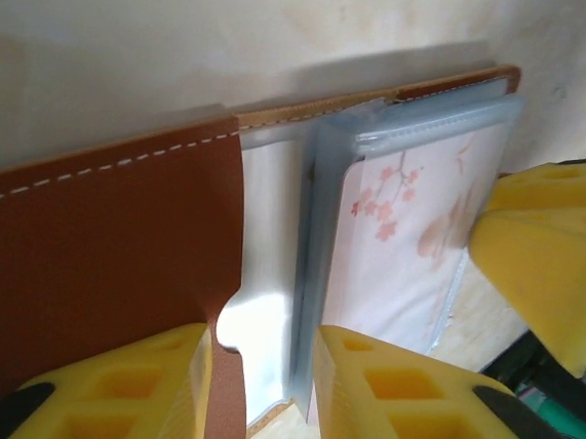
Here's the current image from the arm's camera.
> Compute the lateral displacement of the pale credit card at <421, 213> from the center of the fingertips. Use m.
0.039 m right, roughly.
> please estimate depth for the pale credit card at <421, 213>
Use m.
Looks like 0.101 m.
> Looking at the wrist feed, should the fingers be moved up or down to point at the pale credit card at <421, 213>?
Move the hand up.
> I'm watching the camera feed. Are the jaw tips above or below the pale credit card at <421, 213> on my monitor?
The jaw tips appear below the pale credit card at <421, 213> in the photo.
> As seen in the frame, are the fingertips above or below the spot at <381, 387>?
In the frame, the fingertips are above the spot at <381, 387>.
